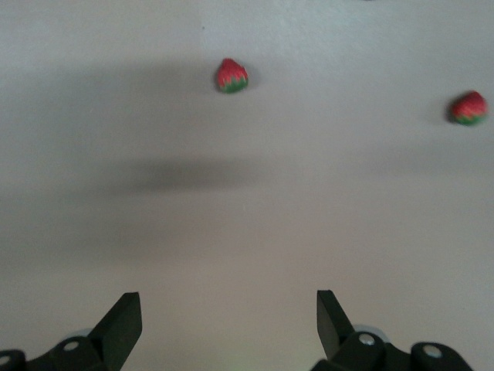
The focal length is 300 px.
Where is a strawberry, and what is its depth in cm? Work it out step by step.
Pixel: (232, 76)
Opposite edges: (232, 59), (232, 92)
Size in pixels = 92 - 59 = 33 px
Real size ≈ 3.3 cm
Distance from the camera = focal length * real size / size in pixels = 300 * 3.3 / 33 = 30.0 cm
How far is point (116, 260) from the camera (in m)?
0.424
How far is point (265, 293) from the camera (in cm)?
45.3
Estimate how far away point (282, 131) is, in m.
0.356
